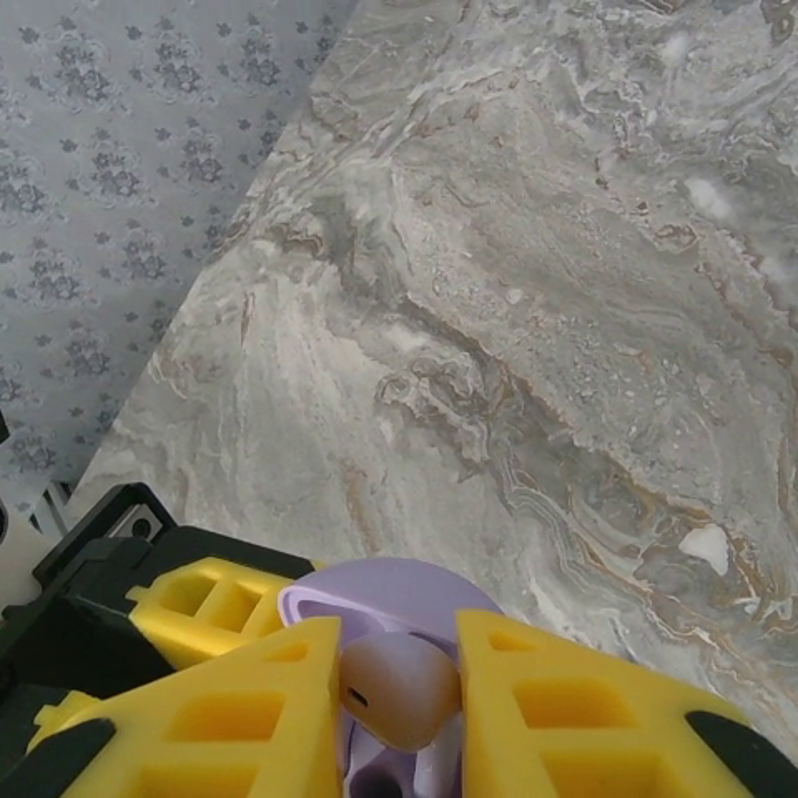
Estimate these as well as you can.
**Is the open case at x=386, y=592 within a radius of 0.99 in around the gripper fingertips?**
Yes

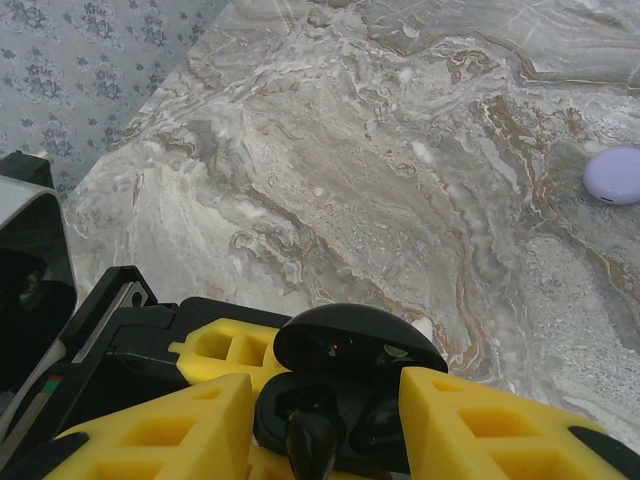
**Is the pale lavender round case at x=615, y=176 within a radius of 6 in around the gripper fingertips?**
No

